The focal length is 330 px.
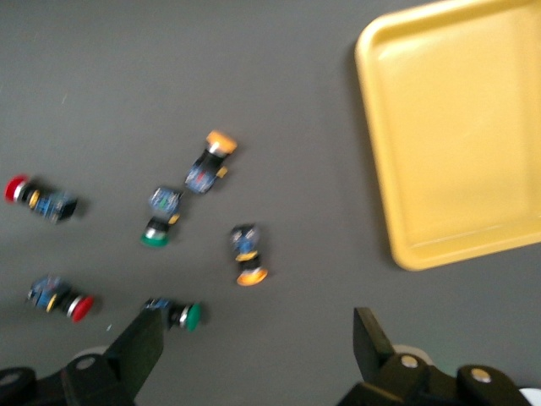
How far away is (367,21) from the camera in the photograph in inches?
16.35

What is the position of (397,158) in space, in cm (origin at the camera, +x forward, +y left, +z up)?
(44.8, -17.1, 6.3)

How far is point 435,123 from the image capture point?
43.9 centimetres

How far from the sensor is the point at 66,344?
508 millimetres

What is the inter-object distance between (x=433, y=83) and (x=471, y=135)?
3.53 inches

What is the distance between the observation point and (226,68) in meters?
0.428

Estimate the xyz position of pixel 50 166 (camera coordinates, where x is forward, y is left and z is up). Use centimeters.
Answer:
(45.2, 31.0, 5.3)

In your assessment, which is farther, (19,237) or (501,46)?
(19,237)

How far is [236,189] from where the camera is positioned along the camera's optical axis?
0.461 metres

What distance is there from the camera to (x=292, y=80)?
0.430m

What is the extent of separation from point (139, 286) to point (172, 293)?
0.164ft

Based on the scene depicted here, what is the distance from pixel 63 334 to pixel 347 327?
0.440 m

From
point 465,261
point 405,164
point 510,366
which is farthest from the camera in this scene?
point 510,366

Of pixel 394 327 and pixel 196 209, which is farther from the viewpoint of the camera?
pixel 394 327

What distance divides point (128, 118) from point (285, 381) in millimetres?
461

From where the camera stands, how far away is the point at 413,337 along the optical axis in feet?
1.661

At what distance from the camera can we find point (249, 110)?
438 mm
